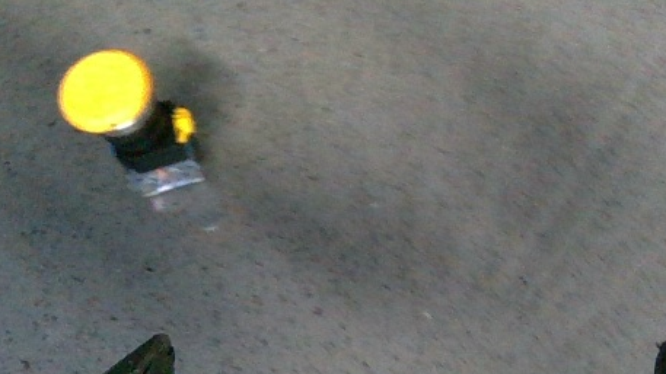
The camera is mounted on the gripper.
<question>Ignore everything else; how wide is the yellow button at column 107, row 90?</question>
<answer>3.8 centimeters</answer>
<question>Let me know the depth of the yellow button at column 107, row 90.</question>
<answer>23.8 centimeters</answer>
